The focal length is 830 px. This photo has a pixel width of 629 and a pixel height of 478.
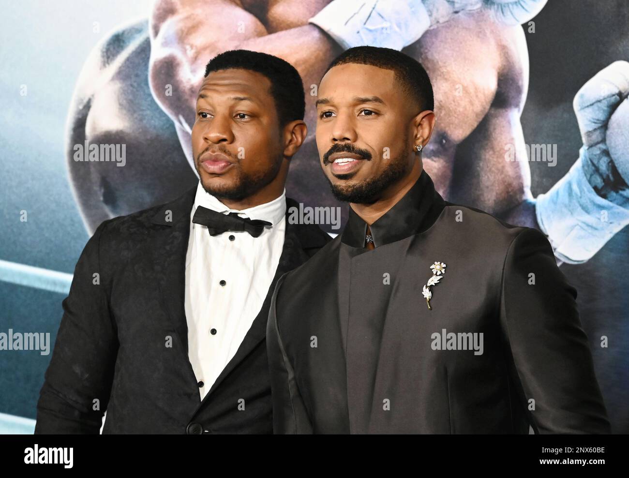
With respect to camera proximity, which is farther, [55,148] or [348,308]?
[55,148]

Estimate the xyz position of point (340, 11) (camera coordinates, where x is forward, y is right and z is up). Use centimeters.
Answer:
(383, 12, 105)

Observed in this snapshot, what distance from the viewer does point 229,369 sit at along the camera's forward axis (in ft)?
8.27

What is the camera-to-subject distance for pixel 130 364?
2.59m

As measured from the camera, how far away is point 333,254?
256 cm

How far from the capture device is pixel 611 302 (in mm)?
3732

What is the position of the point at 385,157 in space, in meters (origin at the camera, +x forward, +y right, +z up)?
(2.37, 0.20, 0.23)

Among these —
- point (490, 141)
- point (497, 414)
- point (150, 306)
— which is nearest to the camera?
point (497, 414)

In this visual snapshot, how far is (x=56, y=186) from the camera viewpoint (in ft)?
12.7

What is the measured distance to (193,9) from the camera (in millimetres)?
3863

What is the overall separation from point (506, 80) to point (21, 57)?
2258 mm

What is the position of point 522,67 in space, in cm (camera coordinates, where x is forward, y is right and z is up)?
(380, 96, 79)

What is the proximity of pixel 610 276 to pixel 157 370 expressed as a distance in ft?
7.19

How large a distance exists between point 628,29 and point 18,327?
3.12 m

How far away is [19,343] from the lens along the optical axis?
3830 millimetres

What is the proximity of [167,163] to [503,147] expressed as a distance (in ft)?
5.11

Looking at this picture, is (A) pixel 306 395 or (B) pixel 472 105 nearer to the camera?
(A) pixel 306 395

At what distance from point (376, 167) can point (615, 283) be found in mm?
1866

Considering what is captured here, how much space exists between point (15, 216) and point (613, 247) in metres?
2.76

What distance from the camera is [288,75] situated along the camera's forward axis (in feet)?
9.58

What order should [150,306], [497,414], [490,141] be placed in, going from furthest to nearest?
1. [490,141]
2. [150,306]
3. [497,414]

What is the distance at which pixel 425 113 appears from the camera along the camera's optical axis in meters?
2.44

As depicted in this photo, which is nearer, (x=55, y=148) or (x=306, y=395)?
(x=306, y=395)
